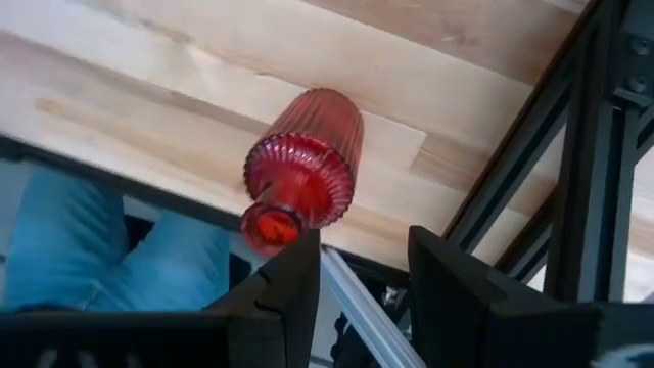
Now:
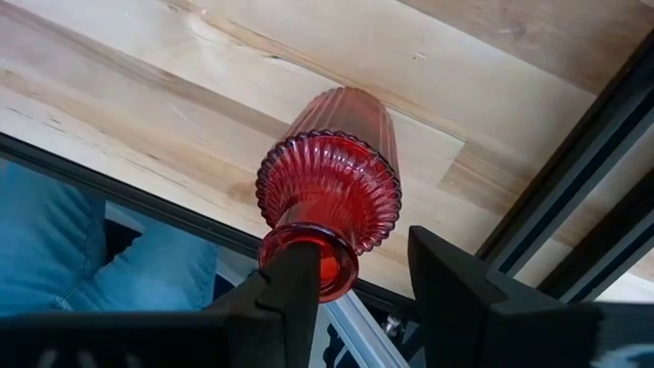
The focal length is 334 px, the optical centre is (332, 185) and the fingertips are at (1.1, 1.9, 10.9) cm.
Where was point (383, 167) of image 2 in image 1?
[334, 158]
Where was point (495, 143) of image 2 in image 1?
[452, 132]
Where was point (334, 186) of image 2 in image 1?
[297, 175]
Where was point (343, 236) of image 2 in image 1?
[303, 212]
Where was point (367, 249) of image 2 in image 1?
[325, 223]
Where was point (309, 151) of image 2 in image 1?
[278, 149]
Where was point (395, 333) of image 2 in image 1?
[393, 301]
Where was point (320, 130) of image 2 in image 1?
[286, 132]
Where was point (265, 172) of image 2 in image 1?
[249, 165]
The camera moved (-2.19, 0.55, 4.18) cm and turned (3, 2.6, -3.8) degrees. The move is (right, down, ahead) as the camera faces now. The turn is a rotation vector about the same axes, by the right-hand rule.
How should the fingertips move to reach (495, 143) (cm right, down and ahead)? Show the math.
Match in image 1: (452, 132)
Lens distortion: small
With the camera's turn undone = (452, 132) rotated by (-3, -2.6, 3.8) degrees = (437, 158)
Parallax in x = 437 - 495 = -58 px
Pixels from centre = 437 - 332 = 105 px
Depth = (focal length × move right - pixels from centre × move ahead) / parallax = (334 × (-2.19) - 105 × 4.18) / (-58) = (-731.46 - 438.9) / (-58) = -1170.36 / (-58) = 20.2 cm
Right of the camera = (x - centre x) × depth / focal length = (495 - 332) × 20.2 / 334 = 9.9 cm
Down from the camera = (y - centre y) × depth / focal length = (143 - 185) × 20.2 / 334 = -2.5 cm
Offset = (right, down, depth) - fingertips = (9.9, -2.5, 20.2) - (1.1, 1.9, 10.9) = (8.8, -4.4, 9.3) cm
Between the fingers? no
